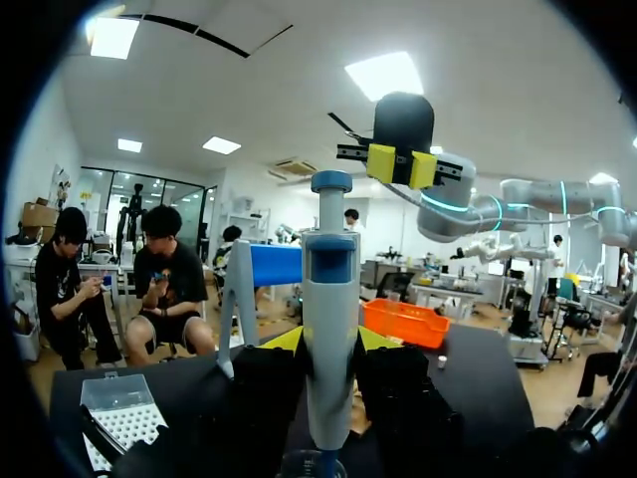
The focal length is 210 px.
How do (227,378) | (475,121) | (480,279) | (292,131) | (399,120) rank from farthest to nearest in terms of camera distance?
(480,279), (292,131), (475,121), (227,378), (399,120)

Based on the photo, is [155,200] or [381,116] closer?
[381,116]

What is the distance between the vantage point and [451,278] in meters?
1.895

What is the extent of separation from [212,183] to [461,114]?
560.8 centimetres

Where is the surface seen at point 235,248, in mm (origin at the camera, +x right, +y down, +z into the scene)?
(-144, -1, 305)

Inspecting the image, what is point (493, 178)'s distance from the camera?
9.239ft

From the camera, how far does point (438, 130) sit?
2.172 metres

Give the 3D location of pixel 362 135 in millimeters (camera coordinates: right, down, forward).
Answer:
(490, -1636, 2717)

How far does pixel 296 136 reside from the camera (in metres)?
2.939

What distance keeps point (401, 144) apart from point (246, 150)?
13.384 feet

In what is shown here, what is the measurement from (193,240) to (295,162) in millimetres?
3547

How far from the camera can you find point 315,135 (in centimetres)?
286.4

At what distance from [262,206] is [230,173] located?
1.216 m

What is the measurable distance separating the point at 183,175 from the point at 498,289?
8.491 m

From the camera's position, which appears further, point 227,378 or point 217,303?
point 217,303

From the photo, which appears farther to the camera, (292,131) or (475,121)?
(292,131)

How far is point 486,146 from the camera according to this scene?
6.942 feet

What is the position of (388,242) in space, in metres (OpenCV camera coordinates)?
(1.592, -0.180, 5.480)

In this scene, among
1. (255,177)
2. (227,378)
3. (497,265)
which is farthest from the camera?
(255,177)

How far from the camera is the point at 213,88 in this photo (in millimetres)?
1594

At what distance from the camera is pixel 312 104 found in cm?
206.1

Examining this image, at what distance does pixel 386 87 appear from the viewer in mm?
1523

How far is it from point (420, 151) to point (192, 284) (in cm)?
132.8
